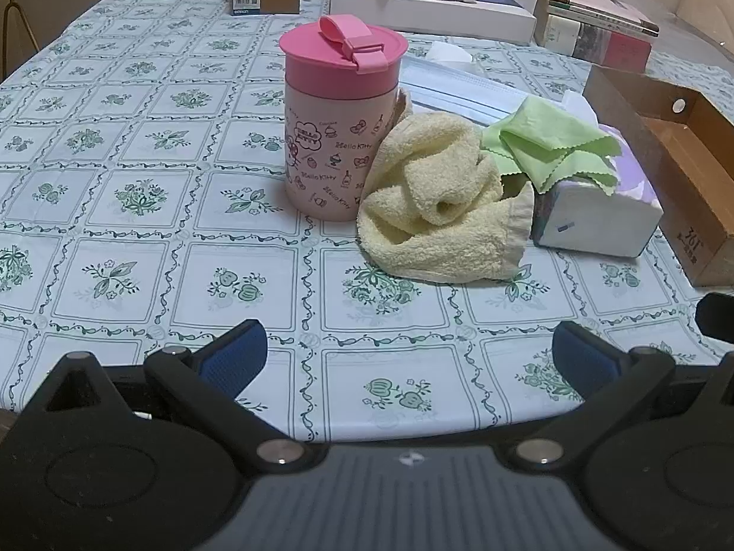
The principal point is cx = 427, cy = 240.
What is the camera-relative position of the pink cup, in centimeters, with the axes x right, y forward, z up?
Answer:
(-4.5, 26.9, 9.2)
